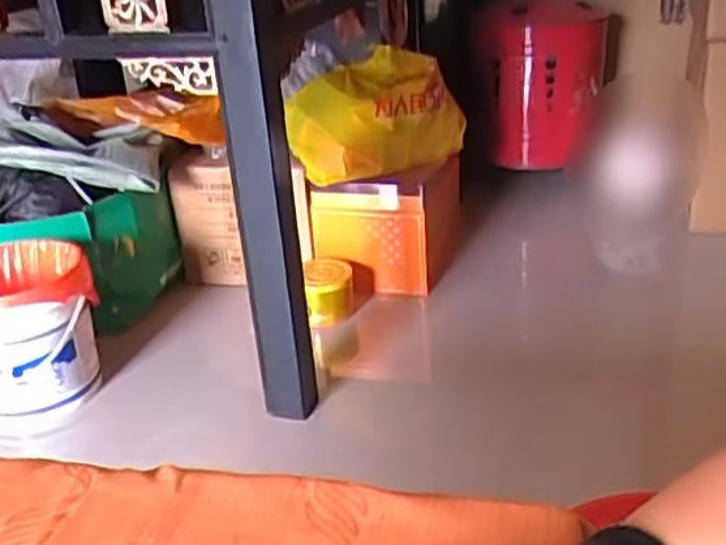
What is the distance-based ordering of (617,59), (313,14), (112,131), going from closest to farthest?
1. (313,14)
2. (112,131)
3. (617,59)

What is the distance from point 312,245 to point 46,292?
601mm

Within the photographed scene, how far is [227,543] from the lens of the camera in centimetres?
46.6

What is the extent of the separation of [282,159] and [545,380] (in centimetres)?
107.9

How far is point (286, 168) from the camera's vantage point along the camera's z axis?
1370 millimetres

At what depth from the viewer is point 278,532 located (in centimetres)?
47.1

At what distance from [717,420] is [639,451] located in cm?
21.8

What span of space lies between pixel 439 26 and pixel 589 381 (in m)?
1.126

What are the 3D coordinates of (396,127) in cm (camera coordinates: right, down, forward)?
(7.4, -31.7, 176.7)

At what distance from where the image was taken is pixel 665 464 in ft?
7.122

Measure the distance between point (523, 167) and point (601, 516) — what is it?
5.455 feet

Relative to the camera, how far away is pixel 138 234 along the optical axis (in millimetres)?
1783

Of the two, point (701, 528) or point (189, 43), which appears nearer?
point (701, 528)

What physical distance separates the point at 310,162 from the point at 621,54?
1.085m

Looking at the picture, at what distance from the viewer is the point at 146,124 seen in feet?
5.676

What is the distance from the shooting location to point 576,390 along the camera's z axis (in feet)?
7.023

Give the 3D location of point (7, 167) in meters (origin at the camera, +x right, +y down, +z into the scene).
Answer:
(-0.726, -0.214, 1.661)

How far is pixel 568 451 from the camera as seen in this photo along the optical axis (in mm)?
2241

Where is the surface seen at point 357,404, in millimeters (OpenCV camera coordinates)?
(-13, 331, 2028)

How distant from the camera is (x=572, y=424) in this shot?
2.194 m

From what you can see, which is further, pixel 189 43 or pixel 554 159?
pixel 554 159

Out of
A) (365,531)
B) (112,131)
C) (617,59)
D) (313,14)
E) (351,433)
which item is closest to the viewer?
(365,531)

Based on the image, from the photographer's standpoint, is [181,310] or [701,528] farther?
[181,310]
